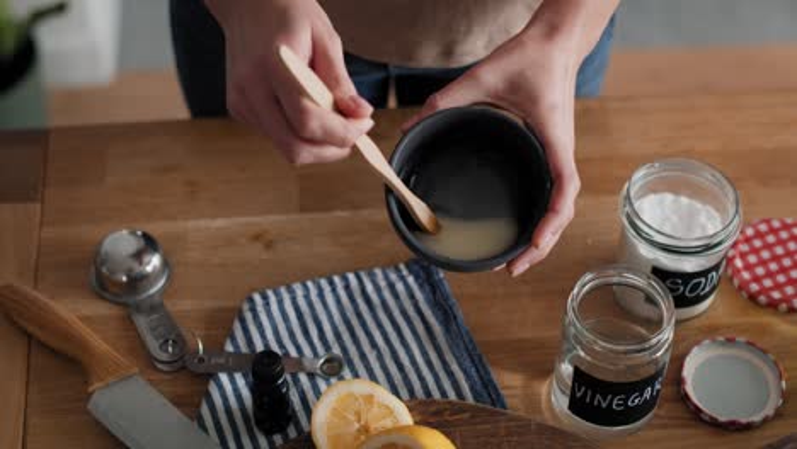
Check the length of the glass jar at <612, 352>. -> 0.117 m
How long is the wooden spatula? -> 0.155 m
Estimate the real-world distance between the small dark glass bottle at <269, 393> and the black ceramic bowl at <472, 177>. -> 0.200 m
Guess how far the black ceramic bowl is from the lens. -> 1.182 m
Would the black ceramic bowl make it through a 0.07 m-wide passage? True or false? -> false
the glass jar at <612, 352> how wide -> 0.071 m
